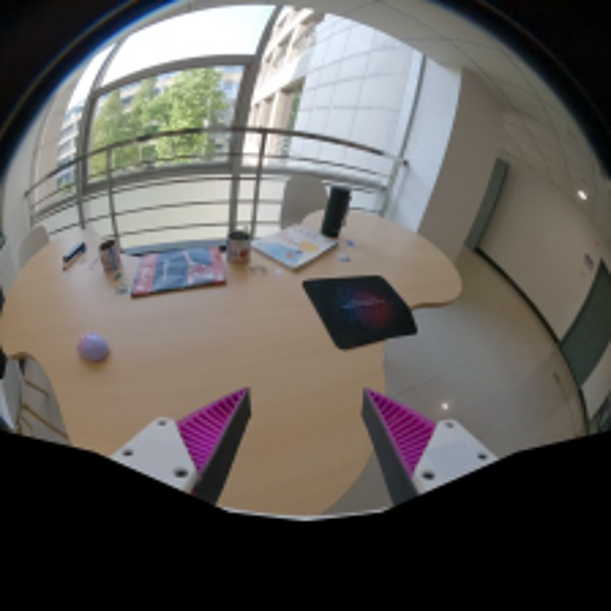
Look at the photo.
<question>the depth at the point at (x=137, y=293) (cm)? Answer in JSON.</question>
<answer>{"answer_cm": 51.0}</answer>
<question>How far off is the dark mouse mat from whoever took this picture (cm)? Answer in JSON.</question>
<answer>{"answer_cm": 64.1}</answer>
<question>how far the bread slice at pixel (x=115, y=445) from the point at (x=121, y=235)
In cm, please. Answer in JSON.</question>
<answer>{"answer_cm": null}</answer>
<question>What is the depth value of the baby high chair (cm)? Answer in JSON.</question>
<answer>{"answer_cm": null}</answer>
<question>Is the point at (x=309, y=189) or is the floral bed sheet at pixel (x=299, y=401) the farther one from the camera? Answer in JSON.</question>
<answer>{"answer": null}</answer>
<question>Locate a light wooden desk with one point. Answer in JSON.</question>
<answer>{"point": [246, 355]}</answer>
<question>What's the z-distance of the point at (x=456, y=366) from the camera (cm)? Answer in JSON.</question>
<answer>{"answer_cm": 158.6}</answer>
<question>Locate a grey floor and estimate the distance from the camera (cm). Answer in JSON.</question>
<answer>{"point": [505, 342], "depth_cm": 195.5}</answer>
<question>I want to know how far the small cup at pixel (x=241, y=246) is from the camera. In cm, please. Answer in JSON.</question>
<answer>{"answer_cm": 64.8}</answer>
